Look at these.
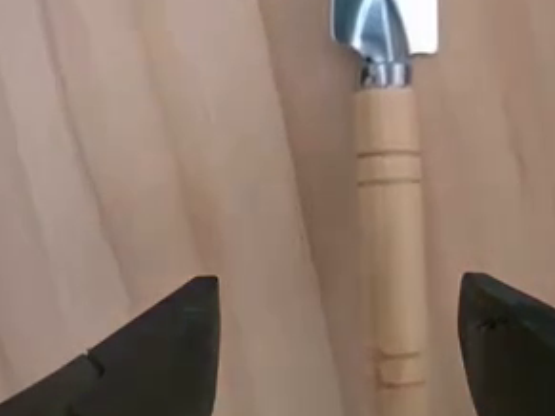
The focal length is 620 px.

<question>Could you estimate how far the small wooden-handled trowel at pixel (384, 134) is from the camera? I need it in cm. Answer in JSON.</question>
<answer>{"value_cm": 15.1}</answer>
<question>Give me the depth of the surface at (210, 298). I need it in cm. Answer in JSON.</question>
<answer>{"value_cm": 9.5}</answer>
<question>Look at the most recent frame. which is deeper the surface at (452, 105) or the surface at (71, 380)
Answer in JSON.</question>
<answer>{"value": "surface at (452, 105)"}</answer>
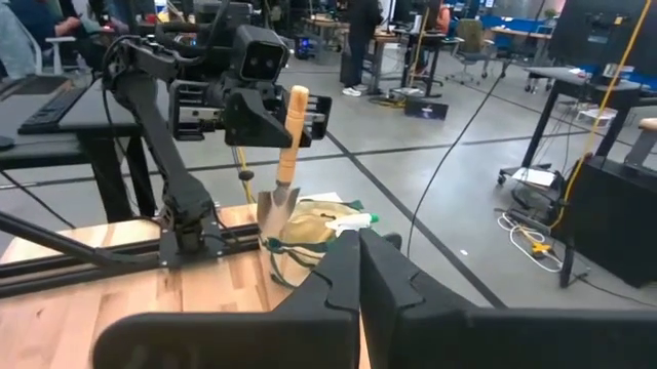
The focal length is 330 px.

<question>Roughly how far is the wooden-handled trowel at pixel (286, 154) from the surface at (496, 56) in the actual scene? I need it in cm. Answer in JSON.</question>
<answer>{"value_cm": 775.1}</answer>
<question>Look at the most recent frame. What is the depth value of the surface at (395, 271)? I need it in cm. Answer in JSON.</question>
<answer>{"value_cm": 7.4}</answer>
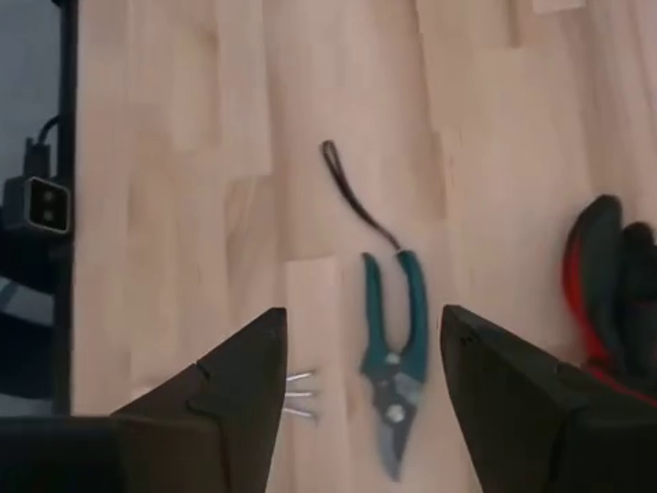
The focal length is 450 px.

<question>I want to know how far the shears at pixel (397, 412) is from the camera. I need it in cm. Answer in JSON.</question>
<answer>{"value_cm": 32.1}</answer>
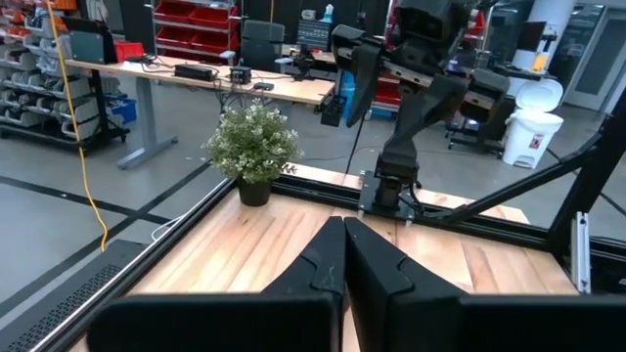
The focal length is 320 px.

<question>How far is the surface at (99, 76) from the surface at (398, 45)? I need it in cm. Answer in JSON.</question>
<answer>{"value_cm": 293.6}</answer>
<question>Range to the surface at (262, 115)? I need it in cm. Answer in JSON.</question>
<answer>{"value_cm": 62.1}</answer>
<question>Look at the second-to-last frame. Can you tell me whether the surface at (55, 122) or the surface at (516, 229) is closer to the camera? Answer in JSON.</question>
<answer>{"value": "surface at (516, 229)"}</answer>
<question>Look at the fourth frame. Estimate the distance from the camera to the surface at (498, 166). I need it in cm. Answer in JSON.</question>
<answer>{"value_cm": 347.1}</answer>
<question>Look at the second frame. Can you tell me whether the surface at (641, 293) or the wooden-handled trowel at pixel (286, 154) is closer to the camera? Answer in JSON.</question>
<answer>{"value": "wooden-handled trowel at pixel (286, 154)"}</answer>
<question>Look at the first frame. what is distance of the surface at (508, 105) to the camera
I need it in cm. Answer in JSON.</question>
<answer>{"value_cm": 16.7}</answer>
